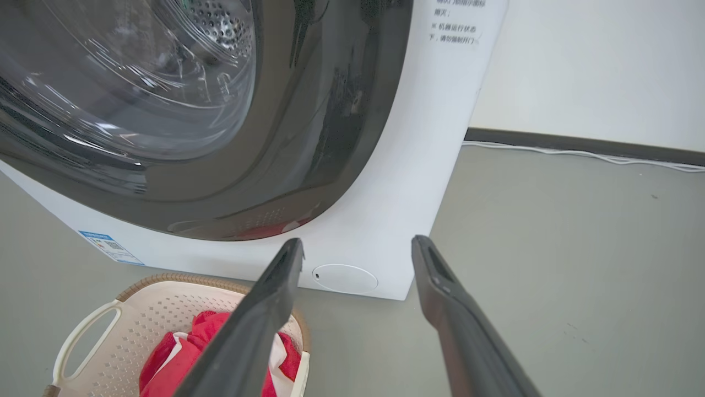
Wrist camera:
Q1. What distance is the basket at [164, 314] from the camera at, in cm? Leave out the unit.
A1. 40

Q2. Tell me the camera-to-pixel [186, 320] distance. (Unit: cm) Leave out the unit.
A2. 42

